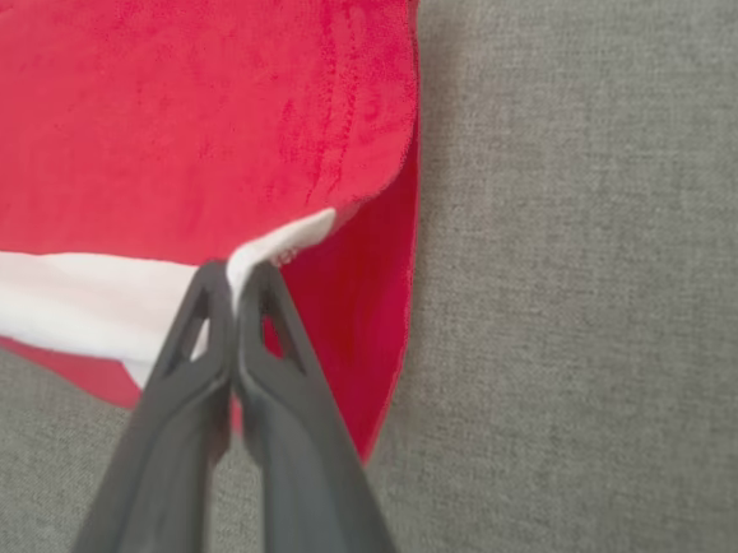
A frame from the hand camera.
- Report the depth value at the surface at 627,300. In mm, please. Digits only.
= 124
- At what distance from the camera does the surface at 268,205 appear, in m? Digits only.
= 0.132
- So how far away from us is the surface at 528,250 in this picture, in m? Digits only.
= 0.132
